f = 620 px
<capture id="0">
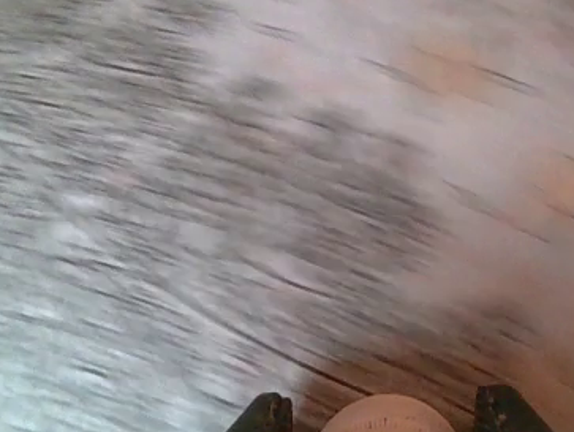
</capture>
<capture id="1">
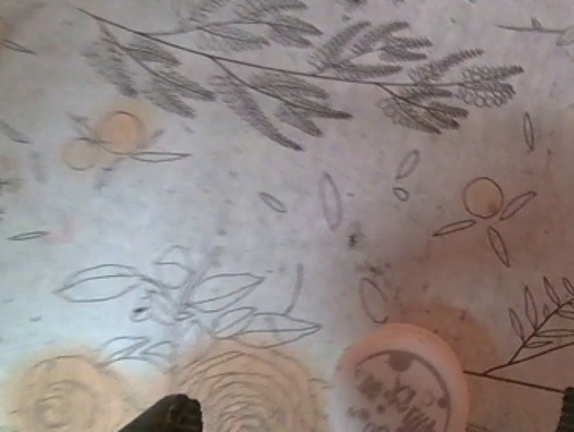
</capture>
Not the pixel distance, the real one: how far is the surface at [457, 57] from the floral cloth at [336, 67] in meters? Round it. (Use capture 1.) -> 0.03
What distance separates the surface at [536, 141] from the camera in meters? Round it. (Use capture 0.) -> 0.10
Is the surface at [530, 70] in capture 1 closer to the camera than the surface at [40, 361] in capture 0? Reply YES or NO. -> NO.
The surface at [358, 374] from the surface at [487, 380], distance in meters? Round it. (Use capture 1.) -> 0.03
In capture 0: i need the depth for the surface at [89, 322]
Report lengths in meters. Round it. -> 0.11
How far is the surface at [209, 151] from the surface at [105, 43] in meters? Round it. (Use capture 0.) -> 0.03
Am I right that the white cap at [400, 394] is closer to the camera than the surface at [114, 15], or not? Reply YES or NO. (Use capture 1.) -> YES.
